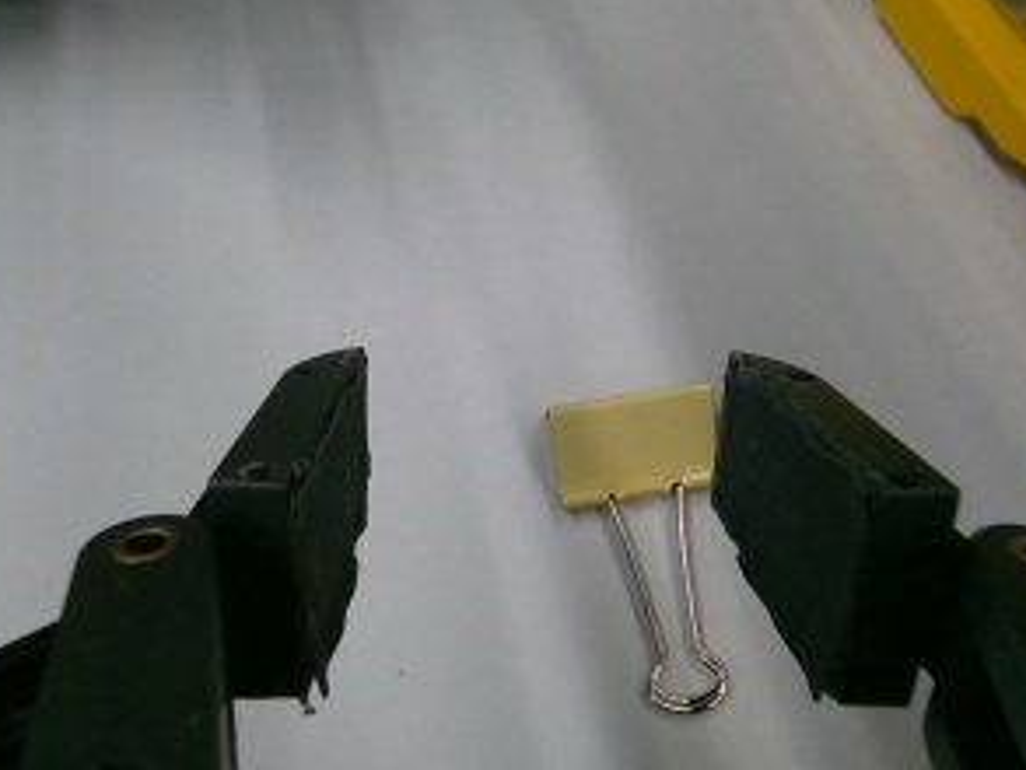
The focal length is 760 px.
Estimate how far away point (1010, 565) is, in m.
0.06
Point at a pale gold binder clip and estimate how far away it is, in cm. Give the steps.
Position in the image: (632, 442)
Opposite edges: (627, 398), (672, 710)
Apparent size = sqrt((672 - 627)^2 + (710 - 398)^2) = 315 px
Actual size ≈ 7.3 cm
Depth = focal length * actual size / apparent size = 760 * 7.3 / 315 = 17.6 cm
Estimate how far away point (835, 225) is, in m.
0.23
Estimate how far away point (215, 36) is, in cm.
28.9
